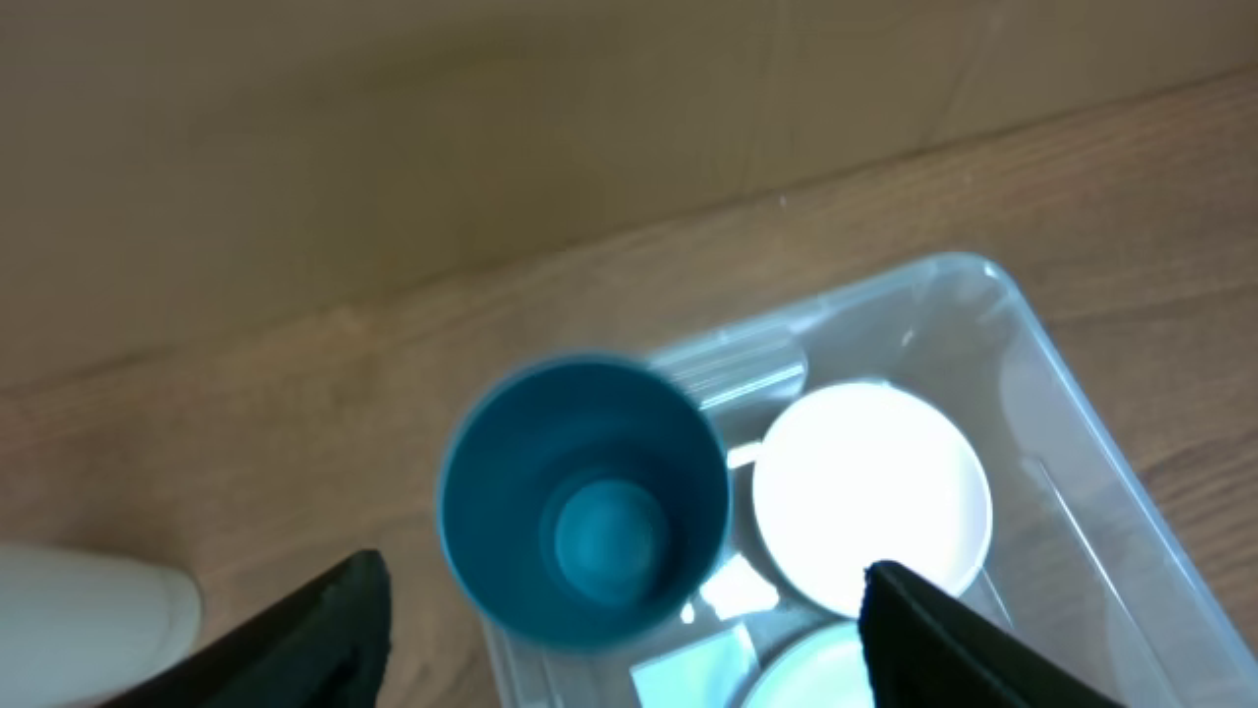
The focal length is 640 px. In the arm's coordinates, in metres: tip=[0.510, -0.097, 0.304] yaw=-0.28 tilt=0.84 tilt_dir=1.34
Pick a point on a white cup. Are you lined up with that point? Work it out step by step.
White cup: at (99, 610)
Going straight down, the gripper lands at: (654, 603)
Error right in the image ≈ -0.281 m
Error up in the image ≈ -0.007 m
Image right, in the arm's axes = (cos(yaw), sin(yaw)) = (cos(-0.28), sin(-0.28)) = (0.961, -0.276)
Image up, in the arm's axes = (-sin(yaw), cos(yaw)) = (0.276, 0.961)
Move = error right * image right + error up * image up = -0.281 * (0.961, -0.276) + (-0.007) * (0.276, 0.961) = (-0.272, 0.071) m
New position = tip + move = (0.510, -0.097) + (-0.272, 0.071) = (0.238, -0.026) m
Length of the move = sqrt((-0.272)^2 + 0.071^2) = 0.281 m
Lined up (within 0.02 m)? 0.281 >= 0.02, so no
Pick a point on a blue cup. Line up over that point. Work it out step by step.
Blue cup: at (571, 573)
Going straight down, the gripper lands at: (654, 603)
Error right in the image ≈ -0.040 m
Error up in the image ≈ 0.013 m
Image right, in the arm's axes = (cos(yaw), sin(yaw)) = (cos(-0.28), sin(-0.28)) = (0.961, -0.276)
Image up, in the arm's axes = (-sin(yaw), cos(yaw)) = (0.276, 0.961)
Move = error right * image right + error up * image up = -0.040 * (0.961, -0.276) + 0.013 * (0.276, 0.961) = (-0.035, 0.024) m
New position = tip + move = (0.510, -0.097) + (-0.035, 0.024) = (0.475, -0.073) m
Length of the move = sqrt((-0.035)^2 + 0.024^2) = 0.042 m
Lined up to begin with (within 0.02 m)? 0.042 >= 0.02, so no
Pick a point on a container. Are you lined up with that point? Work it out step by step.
Container: at (1089, 587)
Going straight down, the gripper lands at: (654, 603)
Error right in the image ≈ 0.212 m
Error up in the image ≈ 0.008 m
Image right, in the arm's axes = (cos(yaw), sin(yaw)) = (cos(-0.28), sin(-0.28)) = (0.961, -0.276)
Image up, in the arm's axes = (-sin(yaw), cos(yaw)) = (0.276, 0.961)
Move = error right * image right + error up * image up = 0.212 * (0.961, -0.276) + 0.008 * (0.276, 0.961) = (0.206, -0.051) m
New position = tip + move = (0.510, -0.097) + (0.206, -0.051) = (0.716, -0.148) m
Length of the move = sqrt(0.206^2 + (-0.051)^2) = 0.212 m
Lined up (within 0.02 m)? 0.212 >= 0.02, so no
